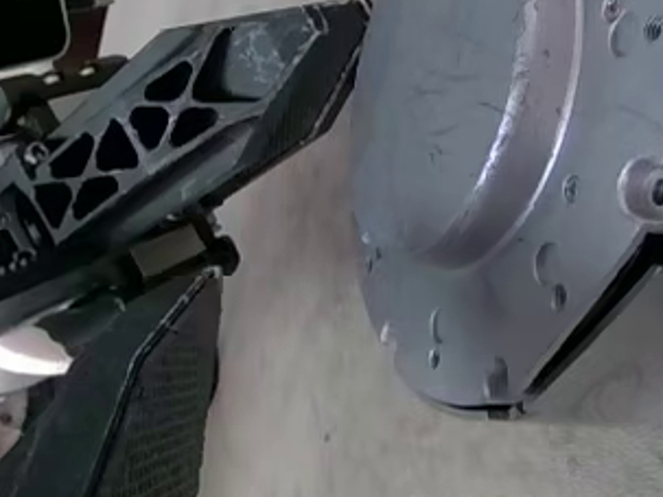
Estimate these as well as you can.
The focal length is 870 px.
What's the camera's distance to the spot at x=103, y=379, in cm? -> 8.0 cm
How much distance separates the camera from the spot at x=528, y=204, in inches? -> 3.9 in
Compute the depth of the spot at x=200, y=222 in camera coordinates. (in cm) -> 17.8 cm
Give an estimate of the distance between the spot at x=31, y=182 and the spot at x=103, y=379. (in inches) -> 3.9 in
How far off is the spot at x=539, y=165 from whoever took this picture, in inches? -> 3.8 in
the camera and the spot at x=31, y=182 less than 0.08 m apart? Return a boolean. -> false
